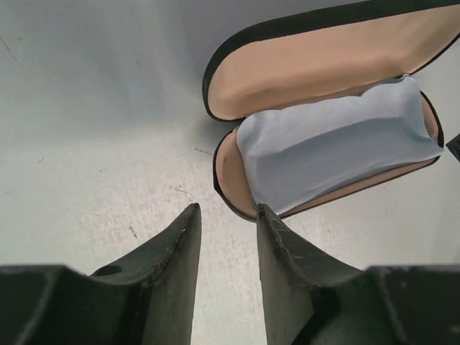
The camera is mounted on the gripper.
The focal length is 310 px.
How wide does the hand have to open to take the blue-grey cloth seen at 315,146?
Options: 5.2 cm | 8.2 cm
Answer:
5.2 cm
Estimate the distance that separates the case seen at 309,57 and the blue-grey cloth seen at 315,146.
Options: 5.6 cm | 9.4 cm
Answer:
5.6 cm
